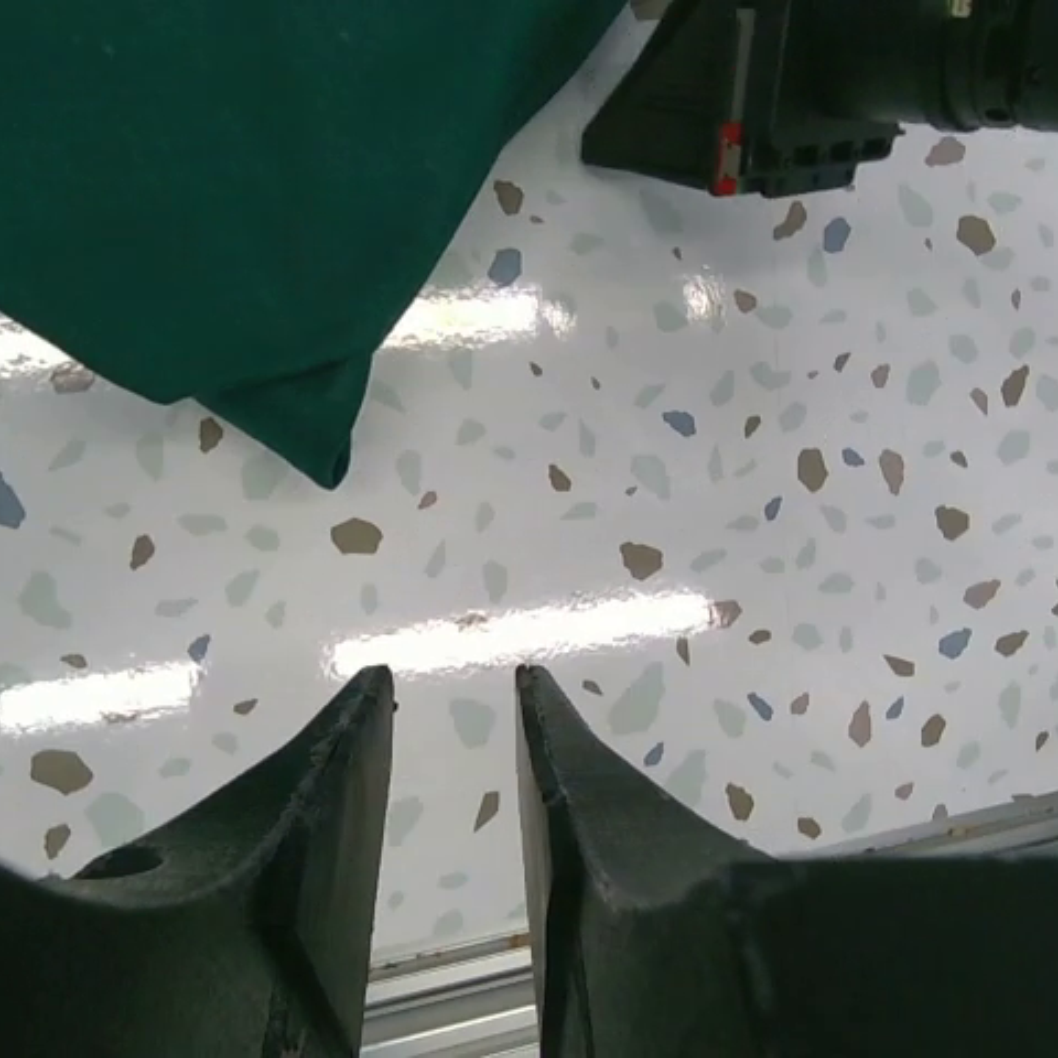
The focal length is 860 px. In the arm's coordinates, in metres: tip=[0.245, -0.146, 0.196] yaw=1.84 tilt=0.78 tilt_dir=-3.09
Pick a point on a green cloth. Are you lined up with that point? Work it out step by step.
Green cloth: pixel (208, 192)
Going straight down, the gripper lands at: (370, 559)
Offset right in the image ~ -0.051 m
Offset up in the image ~ 0.118 m
Image right, in the arm's axes = (cos(yaw), sin(yaw)) = (cos(1.84), sin(1.84)) = (-0.266, 0.964)
Image up, in the arm's axes = (-sin(yaw), cos(yaw)) = (-0.964, -0.266)
Move = offset right * image right + offset up * image up = -0.051 * (-0.266, 0.964) + 0.118 * (-0.964, -0.266) = (-0.100, -0.081) m
Target = tip + move = (0.245, -0.146) + (-0.100, -0.081) = (0.145, -0.227) m
Distance to move = sqrt((-0.100)**2 + (-0.081)**2) = 0.129 m
Lined up (within 0.02 m)? 0.129 >= 0.02, so no
